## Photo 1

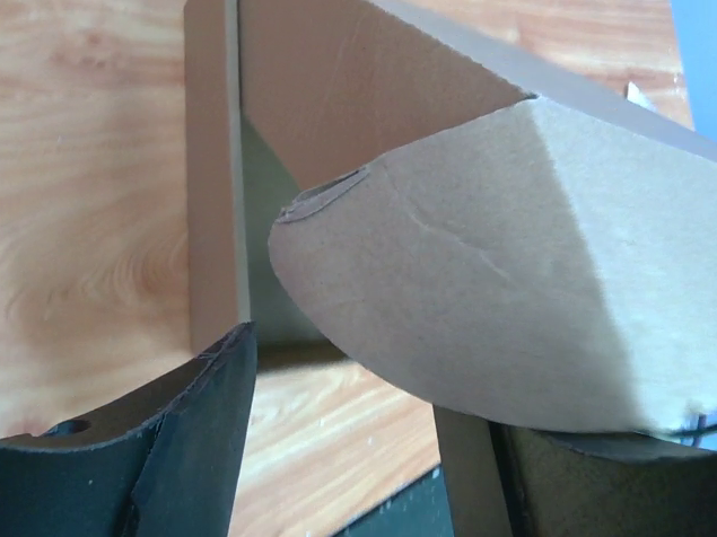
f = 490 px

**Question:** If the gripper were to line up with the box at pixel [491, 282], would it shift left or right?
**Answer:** right

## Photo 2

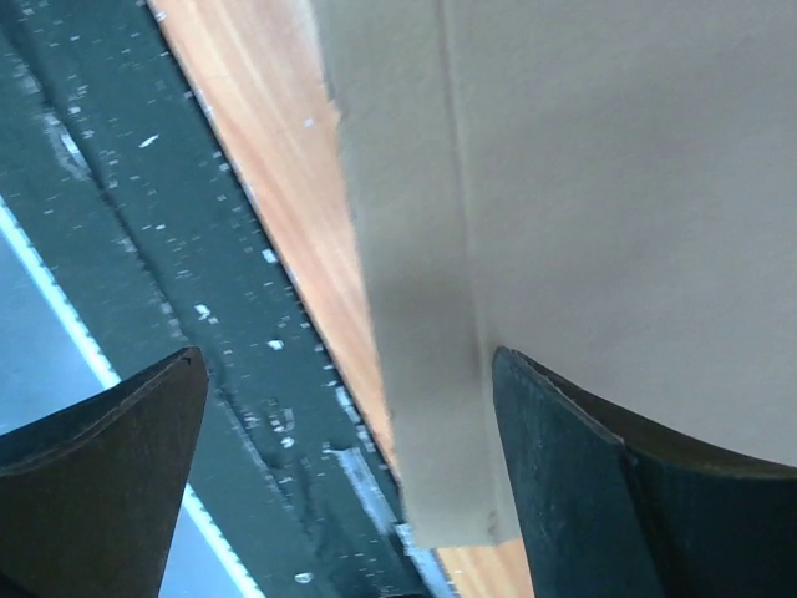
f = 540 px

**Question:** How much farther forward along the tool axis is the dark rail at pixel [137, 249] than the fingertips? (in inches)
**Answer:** 3.8

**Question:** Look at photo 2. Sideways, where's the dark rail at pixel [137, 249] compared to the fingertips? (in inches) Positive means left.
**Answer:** 3.7

